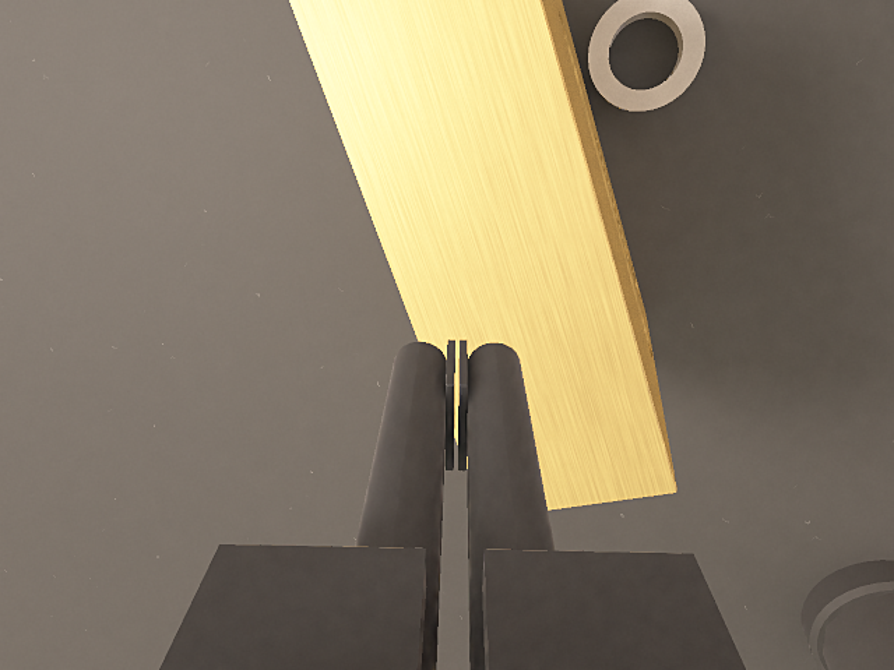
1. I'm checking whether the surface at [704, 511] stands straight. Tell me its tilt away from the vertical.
90°
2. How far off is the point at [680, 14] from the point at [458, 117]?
0.167 m
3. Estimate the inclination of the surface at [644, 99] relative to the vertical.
90°
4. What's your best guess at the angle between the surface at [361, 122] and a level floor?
0°
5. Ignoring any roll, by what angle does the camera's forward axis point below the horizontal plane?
65°
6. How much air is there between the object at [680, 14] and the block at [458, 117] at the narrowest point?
0.004 m
